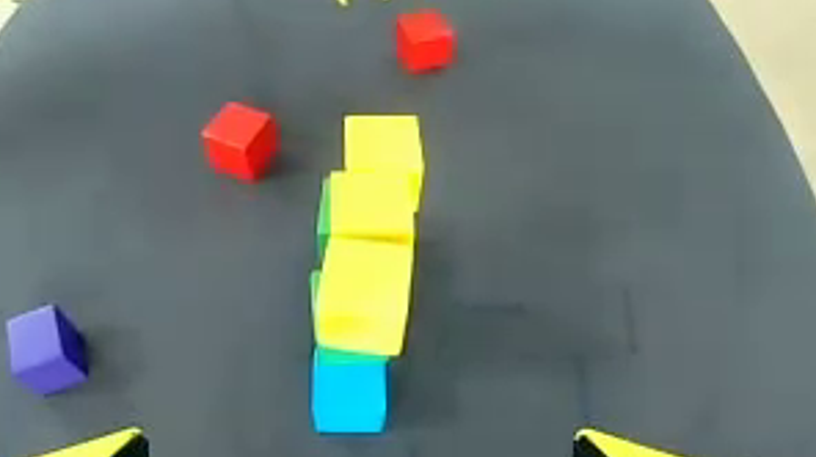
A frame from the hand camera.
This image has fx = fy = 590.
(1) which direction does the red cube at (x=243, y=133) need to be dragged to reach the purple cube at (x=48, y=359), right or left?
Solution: left
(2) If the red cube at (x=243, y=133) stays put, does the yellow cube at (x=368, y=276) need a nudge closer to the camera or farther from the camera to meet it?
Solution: farther
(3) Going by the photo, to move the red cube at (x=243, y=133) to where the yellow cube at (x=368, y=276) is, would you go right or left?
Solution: right
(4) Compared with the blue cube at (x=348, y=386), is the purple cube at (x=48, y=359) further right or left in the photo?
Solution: left
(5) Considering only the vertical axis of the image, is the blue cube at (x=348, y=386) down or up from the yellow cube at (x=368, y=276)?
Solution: down
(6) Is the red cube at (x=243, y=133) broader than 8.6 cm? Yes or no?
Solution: no
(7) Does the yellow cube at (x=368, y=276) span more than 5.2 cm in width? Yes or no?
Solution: no
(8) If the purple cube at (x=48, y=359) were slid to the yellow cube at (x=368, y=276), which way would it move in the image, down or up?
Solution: up
